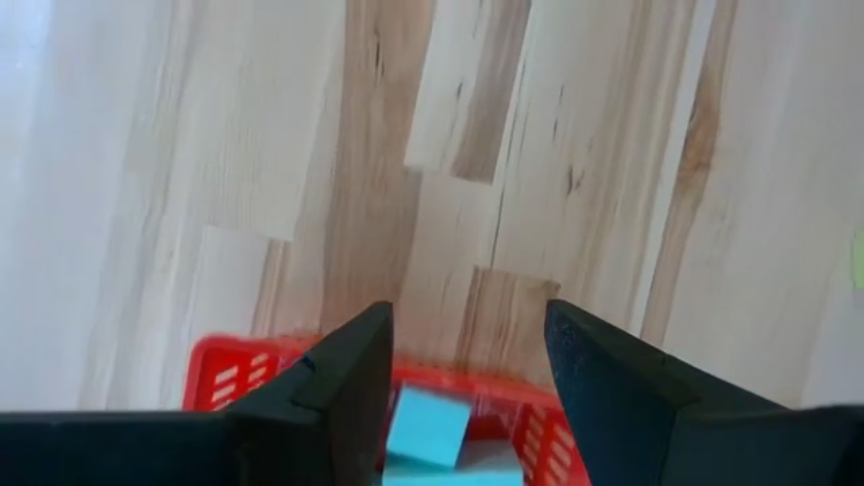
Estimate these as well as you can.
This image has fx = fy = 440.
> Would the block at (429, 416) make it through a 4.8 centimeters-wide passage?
yes
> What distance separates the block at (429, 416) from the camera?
18.0 centimeters
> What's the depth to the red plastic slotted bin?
17.3 centimeters
